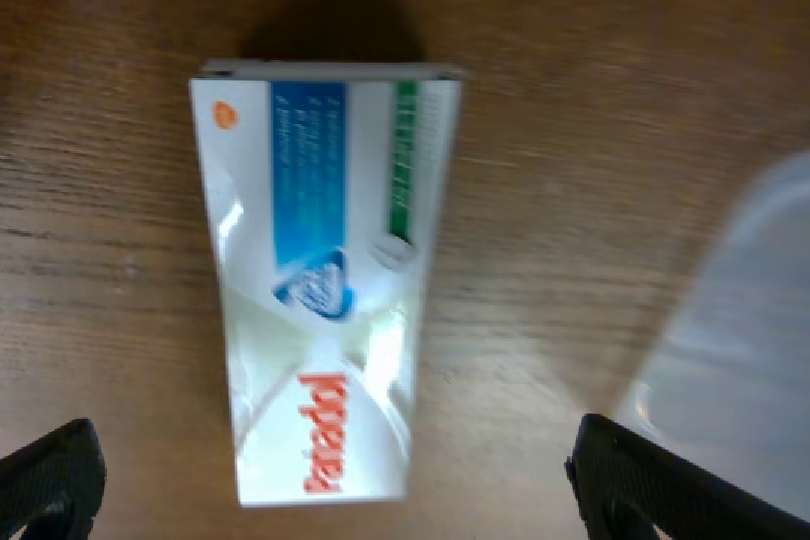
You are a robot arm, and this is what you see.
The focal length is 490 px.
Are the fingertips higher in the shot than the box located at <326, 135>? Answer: No.
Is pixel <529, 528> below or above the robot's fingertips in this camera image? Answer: Below.
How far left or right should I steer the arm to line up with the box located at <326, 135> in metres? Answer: Left: 0.002 m.
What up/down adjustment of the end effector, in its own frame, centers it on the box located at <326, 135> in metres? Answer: Up: 0.055 m.
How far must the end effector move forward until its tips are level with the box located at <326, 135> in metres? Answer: 0.021 m.
